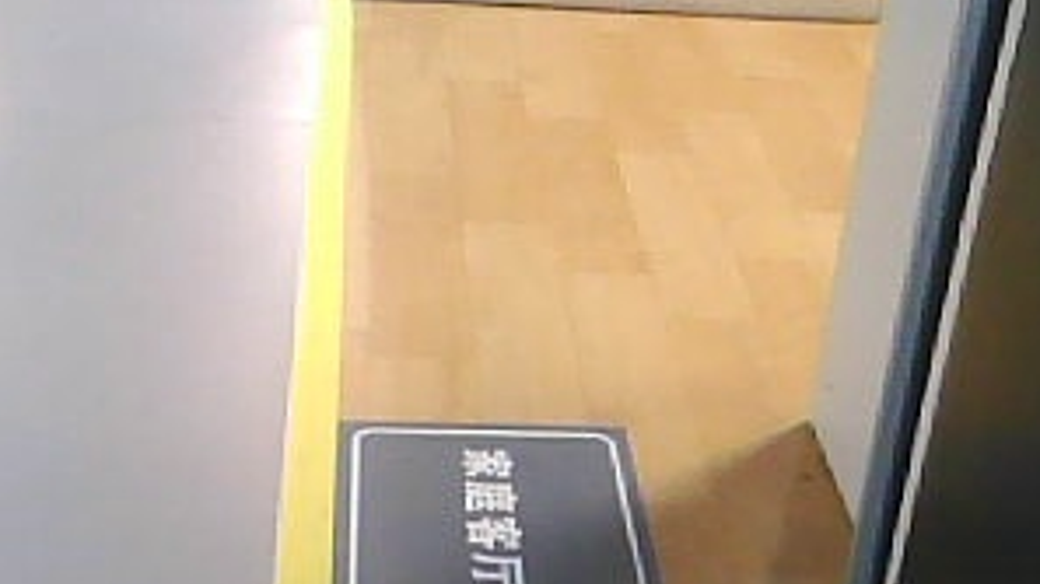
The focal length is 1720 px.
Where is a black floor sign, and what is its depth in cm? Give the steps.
Position in the image: (495, 547)
Edges: (337, 568), (653, 568)
Span in the image = 653 - 337 = 316 px
Real span ≈ 30.3 cm
Distance from the camera = focal length × real span / span in the image = 1720 × 30.3 / 316 = 164.9 cm
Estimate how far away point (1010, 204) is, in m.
1.245
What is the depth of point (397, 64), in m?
2.816
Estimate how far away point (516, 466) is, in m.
1.799
